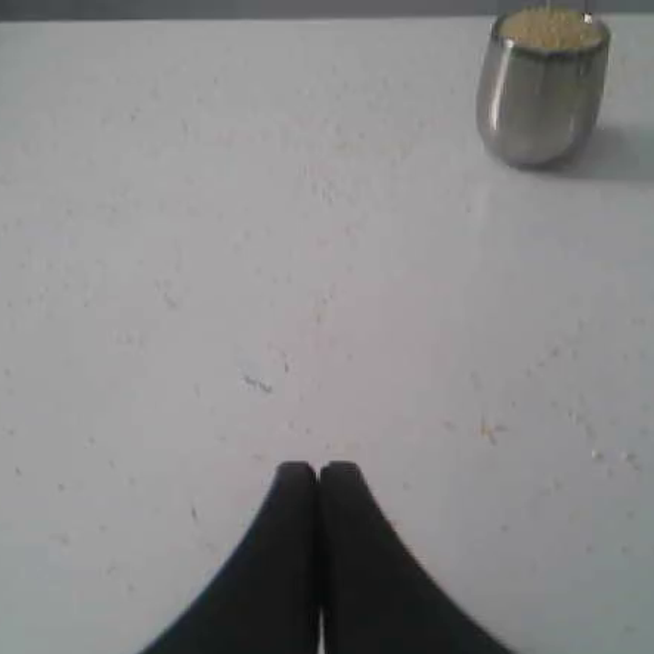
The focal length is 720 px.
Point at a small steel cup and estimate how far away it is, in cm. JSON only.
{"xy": [539, 96], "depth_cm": 42.6}
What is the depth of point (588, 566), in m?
0.266
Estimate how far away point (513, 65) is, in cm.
42.2
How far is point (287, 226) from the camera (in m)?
0.440
